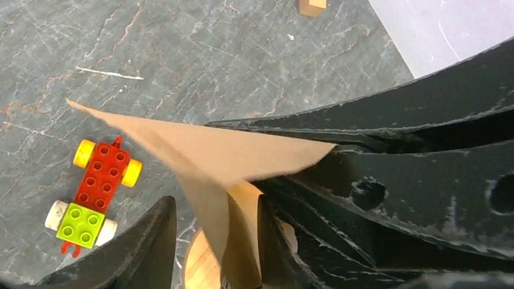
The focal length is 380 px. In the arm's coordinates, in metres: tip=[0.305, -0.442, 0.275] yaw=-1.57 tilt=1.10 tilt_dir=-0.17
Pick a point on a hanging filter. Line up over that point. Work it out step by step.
Hanging filter: at (219, 157)
Going straight down, the gripper lands at: (137, 221)
Error right in the picture ≈ -0.009 m (measured in the arm's xy plane; from this camera angle, the point appears right of the landing spot)
Error up in the picture ≈ 0.012 m
Picture right, in the arm's axes = (cos(yaw), sin(yaw)) = (cos(-1.57), sin(-1.57)) = (0.001, -1.000)
Picture up, in the arm's axes = (-sin(yaw), cos(yaw)) = (1.000, 0.001)
Move = error right × picture right + error up × picture up = -0.009 × (0.001, -1.000) + 0.012 × (1.000, 0.001) = (0.012, 0.009) m
Target = tip + move = (0.305, -0.442) + (0.012, 0.009) = (0.317, -0.433) m
Distance to move = √(0.012² + 0.009²) = 0.015 m
Already lined up (within 0.02 m)? 0.015 < 0.02, so yes
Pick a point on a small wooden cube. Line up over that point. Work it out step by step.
Small wooden cube: at (312, 2)
Going straight down, the gripper lands at: (137, 221)
Error right in the picture ≈ 0.201 m
Error up in the picture ≈ 0.271 m
Picture right, in the arm's axes = (cos(yaw), sin(yaw)) = (cos(-1.57), sin(-1.57)) = (0.001, -1.000)
Picture up, in the arm's axes = (-sin(yaw), cos(yaw)) = (1.000, 0.001)
Move = error right × picture right + error up × picture up = 0.201 × (0.001, -1.000) + 0.271 × (1.000, 0.001) = (0.271, -0.201) m
Target = tip + move = (0.305, -0.442) + (0.271, -0.201) = (0.576, -0.643) m
Distance to move = √(0.271² + (-0.201)²) = 0.337 m
Already lined up (within 0.02 m)? 0.337 ≥ 0.02, so no
